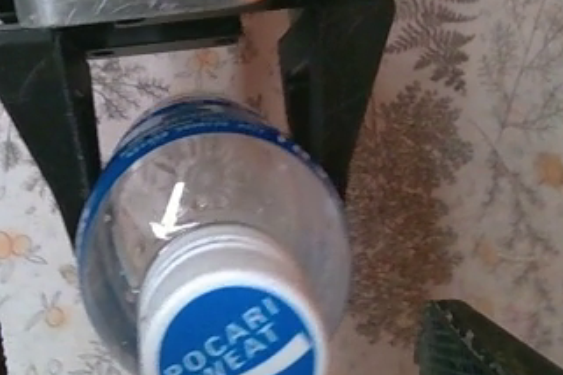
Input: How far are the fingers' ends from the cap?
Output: 11 millimetres
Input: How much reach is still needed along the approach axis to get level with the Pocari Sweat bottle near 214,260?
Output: 14 millimetres
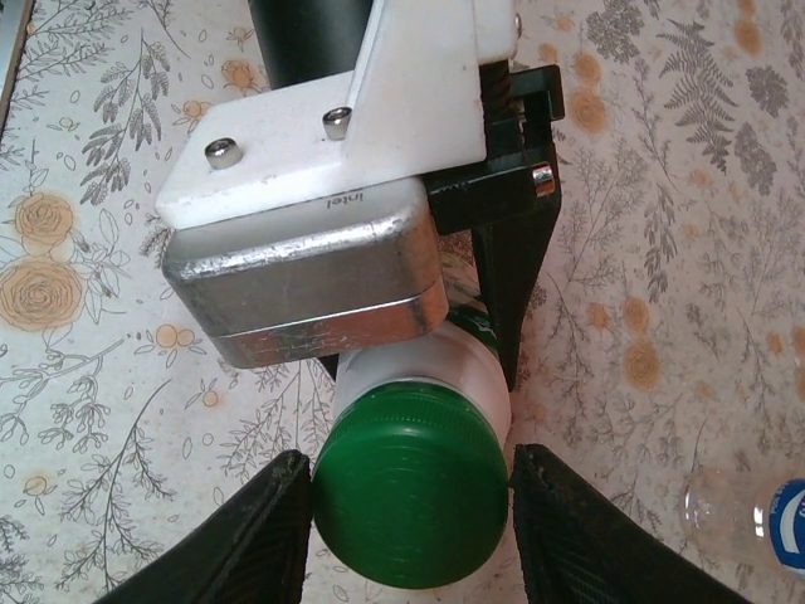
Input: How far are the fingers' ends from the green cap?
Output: 4 millimetres
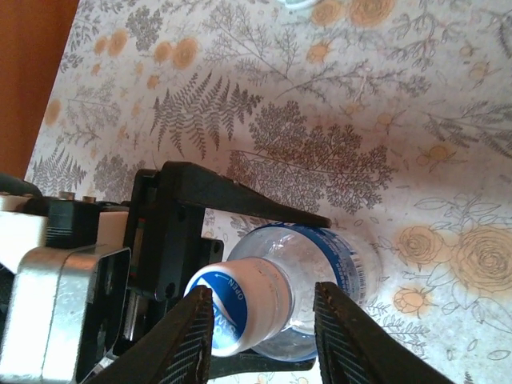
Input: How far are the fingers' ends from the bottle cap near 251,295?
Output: 5 millimetres
